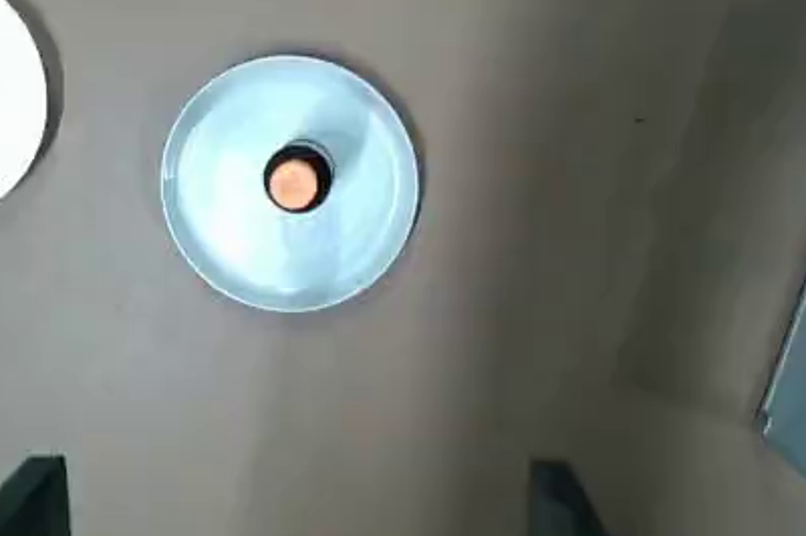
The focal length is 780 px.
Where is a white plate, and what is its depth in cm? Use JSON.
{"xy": [271, 258], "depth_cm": 58.4}
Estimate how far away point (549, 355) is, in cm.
59.7
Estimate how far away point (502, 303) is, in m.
0.591
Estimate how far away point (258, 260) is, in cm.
58.5
